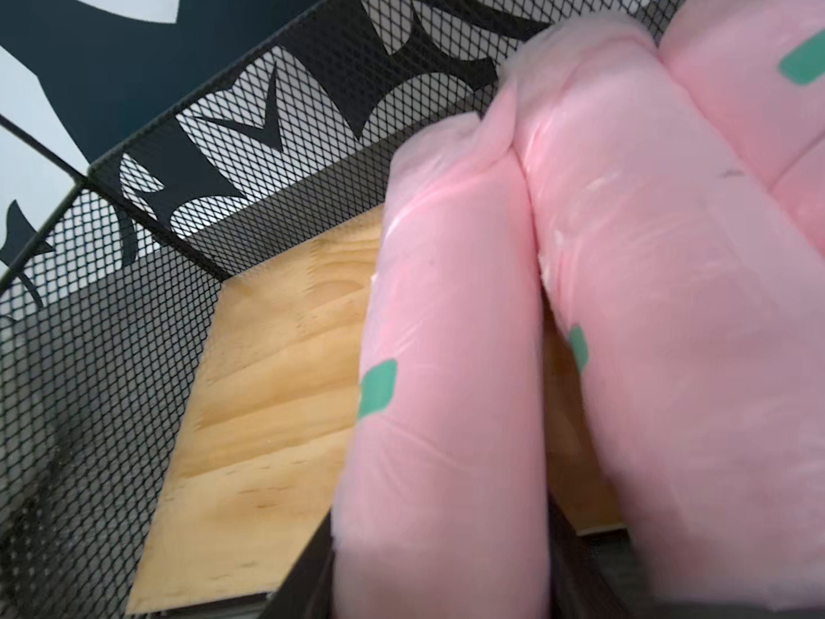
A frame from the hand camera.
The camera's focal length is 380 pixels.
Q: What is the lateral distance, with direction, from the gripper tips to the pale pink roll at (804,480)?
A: 4.8 cm to the right, roughly.
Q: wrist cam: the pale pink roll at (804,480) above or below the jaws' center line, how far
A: Around 4.2 cm up, I think.
